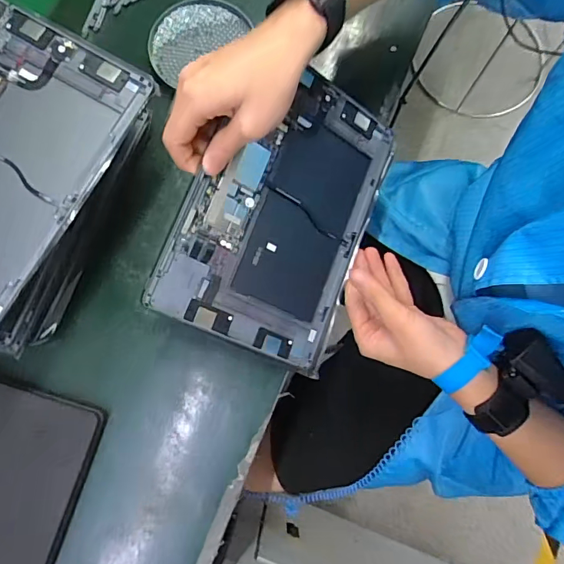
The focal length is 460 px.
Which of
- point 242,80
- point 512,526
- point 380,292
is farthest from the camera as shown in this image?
point 512,526

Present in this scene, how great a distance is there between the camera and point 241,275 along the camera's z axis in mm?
392

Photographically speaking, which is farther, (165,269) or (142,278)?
(142,278)

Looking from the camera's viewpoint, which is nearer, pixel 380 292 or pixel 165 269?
pixel 165 269

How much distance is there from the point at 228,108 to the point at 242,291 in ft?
0.485

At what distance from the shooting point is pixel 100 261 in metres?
0.455

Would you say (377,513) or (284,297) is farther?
(377,513)

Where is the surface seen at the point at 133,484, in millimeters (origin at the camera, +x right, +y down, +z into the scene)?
(-136, 185, 418)

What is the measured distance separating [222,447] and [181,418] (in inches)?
1.89

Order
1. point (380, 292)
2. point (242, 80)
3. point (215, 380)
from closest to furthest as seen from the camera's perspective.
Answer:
1. point (242, 80)
2. point (380, 292)
3. point (215, 380)

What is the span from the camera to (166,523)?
413 millimetres

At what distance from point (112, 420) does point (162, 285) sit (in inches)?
6.44

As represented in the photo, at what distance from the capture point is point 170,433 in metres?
0.431

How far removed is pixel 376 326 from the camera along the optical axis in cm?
43.2

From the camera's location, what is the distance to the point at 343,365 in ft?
1.950

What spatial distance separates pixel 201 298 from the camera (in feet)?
1.228

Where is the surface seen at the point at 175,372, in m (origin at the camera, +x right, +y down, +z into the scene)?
(-0.105, 0.089, 0.447)

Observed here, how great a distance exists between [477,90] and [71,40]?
114.0 centimetres

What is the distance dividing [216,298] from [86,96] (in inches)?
7.84

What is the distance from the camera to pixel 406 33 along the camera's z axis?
0.524 metres

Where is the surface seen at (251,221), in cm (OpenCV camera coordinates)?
(-2.6, -5.2, 39.4)

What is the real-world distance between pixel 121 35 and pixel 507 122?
107.8 centimetres

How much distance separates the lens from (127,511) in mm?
415
